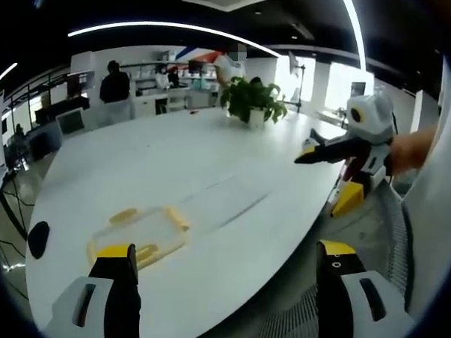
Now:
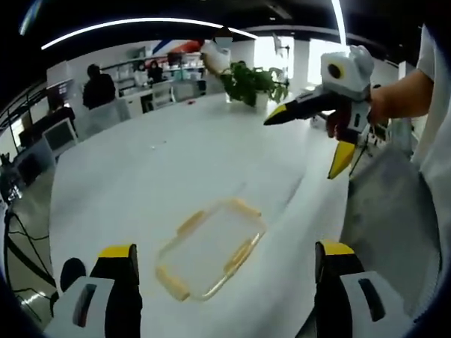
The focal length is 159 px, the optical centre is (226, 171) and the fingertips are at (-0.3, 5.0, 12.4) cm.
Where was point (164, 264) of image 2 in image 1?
[94, 246]
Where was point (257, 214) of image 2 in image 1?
[182, 227]
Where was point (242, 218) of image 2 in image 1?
[170, 227]
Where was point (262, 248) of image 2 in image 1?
[173, 259]
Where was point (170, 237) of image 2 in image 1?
[104, 225]
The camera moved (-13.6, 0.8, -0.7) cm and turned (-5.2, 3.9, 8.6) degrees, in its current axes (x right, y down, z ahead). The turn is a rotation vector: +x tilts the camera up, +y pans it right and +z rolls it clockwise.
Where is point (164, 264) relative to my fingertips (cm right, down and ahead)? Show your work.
Match in image 1: (94, 246)
Lens distortion: too large to triangulate
Estimated depth ≈ 20.3 cm
Right of the camera ≈ -9.7 cm
Down from the camera ≈ 14.5 cm
Offset = (right, down, depth) − fingertips = (-9.7, 14.5, 20.3) − (-0.3, 5.0, 12.4) = (-9.4, 9.5, 7.9) cm
Between the fingers? no
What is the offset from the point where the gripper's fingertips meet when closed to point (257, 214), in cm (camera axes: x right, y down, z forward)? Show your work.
Match in image 1: (182, 227)
Lens distortion: small
Without the rotation = (182, 227) rotated by (5.2, -3.9, -8.6) degrees = (179, 219)
Shift in x = 179 − 257 = -78 px
Pixels from centre = 179 − 226 = -47 px
Depth = (focal length × move right − pixels from centre × move ahead) / shift = (159 × (-13.6) − (-47) × (-0.7)) / (-78) = (-2162.4 − 32.9) / (-78) = -2195.3 / (-78) = 28.1 cm
Right of the camera ≈ 5.6 cm
Down from the camera ≈ 8.1 cm
Offset = (right, down, depth) − fingertips = (5.6, 8.1, 28.1) − (-0.3, 5.0, 12.4) = (5.9, 3.1, 15.7) cm
Between the fingers? no
